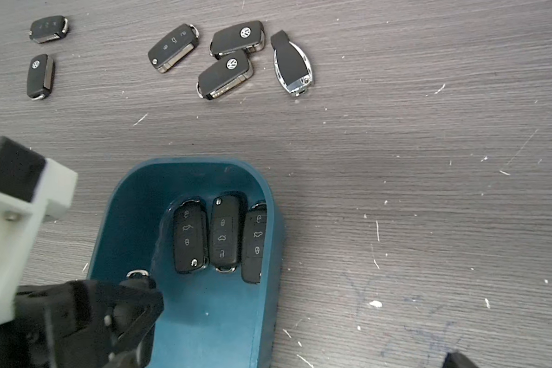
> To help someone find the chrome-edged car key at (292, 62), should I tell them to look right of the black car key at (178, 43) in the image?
yes
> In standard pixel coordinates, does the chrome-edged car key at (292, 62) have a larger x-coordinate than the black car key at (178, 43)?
yes
